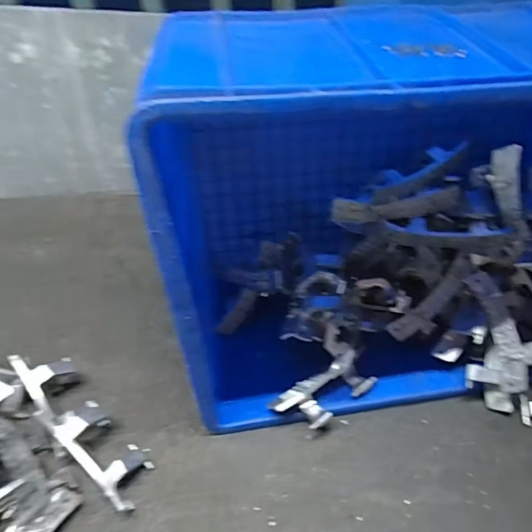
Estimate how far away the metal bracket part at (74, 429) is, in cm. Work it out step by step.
Opposite edges: (8, 356), (132, 511)
Real span ~ 23.7 cm
Span in the image = sqrt((132 - 8)**2 + (511 - 356)**2) = 198 px
Focal length ~ 470 px
Depth = focal length * real span / span in the image = 470 * 23.7 / 198 = 56.3 cm
